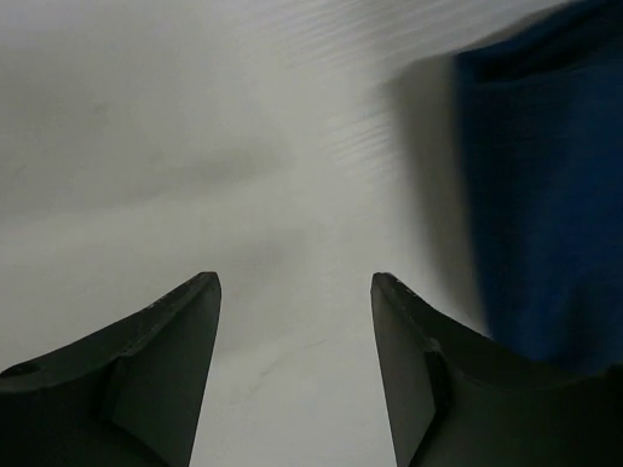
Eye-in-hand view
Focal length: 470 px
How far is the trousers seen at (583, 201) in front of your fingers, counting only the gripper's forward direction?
~5.6 cm

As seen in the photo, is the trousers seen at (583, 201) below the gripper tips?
no

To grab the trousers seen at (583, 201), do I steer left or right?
right

